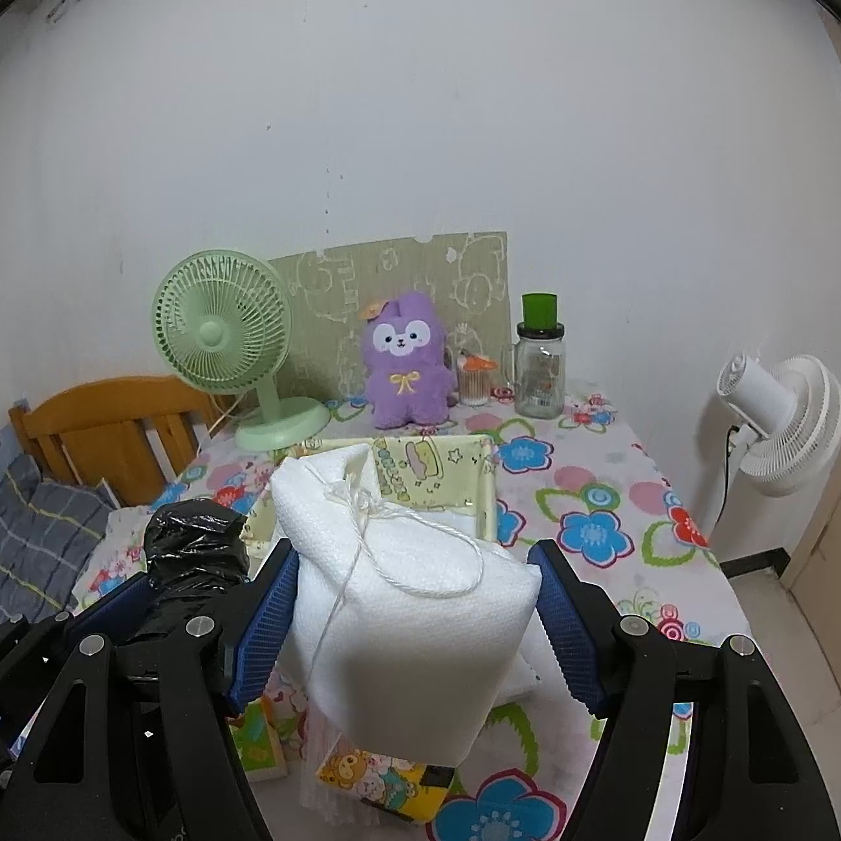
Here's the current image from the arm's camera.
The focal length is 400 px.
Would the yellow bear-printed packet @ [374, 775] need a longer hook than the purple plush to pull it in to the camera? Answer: no
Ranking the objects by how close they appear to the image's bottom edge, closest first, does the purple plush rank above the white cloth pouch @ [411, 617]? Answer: no
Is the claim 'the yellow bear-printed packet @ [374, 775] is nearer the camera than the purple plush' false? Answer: no
